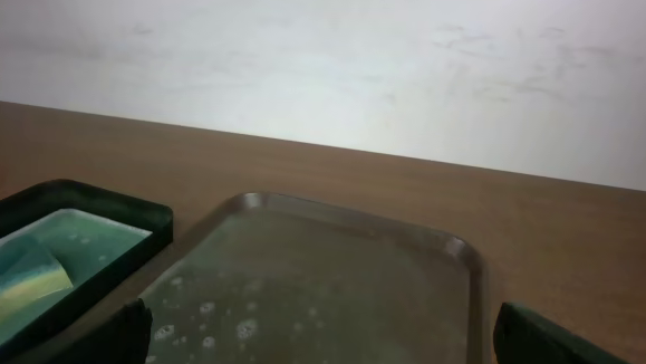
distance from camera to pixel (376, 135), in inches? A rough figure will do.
25 inches

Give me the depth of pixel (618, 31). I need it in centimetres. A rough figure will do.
48 centimetres

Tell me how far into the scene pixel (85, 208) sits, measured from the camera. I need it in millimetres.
420 millimetres

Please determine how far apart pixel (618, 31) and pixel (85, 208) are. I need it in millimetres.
709 millimetres

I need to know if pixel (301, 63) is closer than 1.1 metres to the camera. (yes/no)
Yes

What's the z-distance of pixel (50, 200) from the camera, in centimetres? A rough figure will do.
42 centimetres

